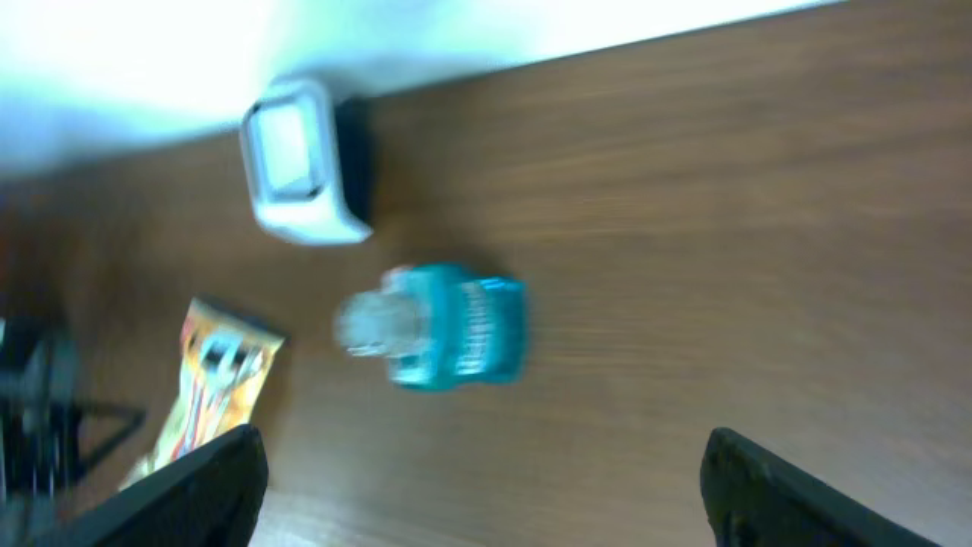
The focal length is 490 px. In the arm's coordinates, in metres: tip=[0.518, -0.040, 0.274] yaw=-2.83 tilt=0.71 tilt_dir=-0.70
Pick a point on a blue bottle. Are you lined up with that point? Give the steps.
Blue bottle: pixel (441, 321)
Going straight down, the gripper lands at: (646, 380)
Gap right in the image ≈ -0.095 m
Gap up in the image ≈ 0.036 m
Image right, in the arm's axes = (cos(yaw), sin(yaw)) = (cos(-2.83), sin(-2.83)) = (-0.952, -0.307)
Image up, in the arm's axes = (-sin(yaw), cos(yaw)) = (0.307, -0.952)
Move = gap right * image right + gap up * image up = -0.095 * (-0.952, -0.307) + 0.036 * (0.307, -0.952) = (0.101, -0.005) m
New position = tip + move = (0.518, -0.040) + (0.101, -0.005) = (0.619, -0.045) m
Distance to move = sqrt(0.101^2 + (-0.005)^2) = 0.101 m
Lined up (within 0.02 m)? 0.101 >= 0.02, so no
